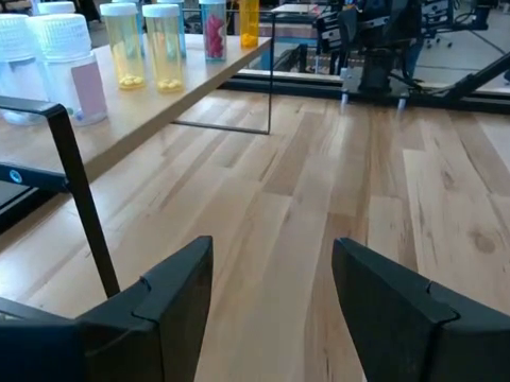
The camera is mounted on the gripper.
Camera view: the yellow bottle at (158, 36) left or right of the gripper? I'm going with left.
Along the approach axis only, how far from the fingertips to the yellow bottle at (158, 36) (inches)? Roughly 7.2 inches ahead of the tips.
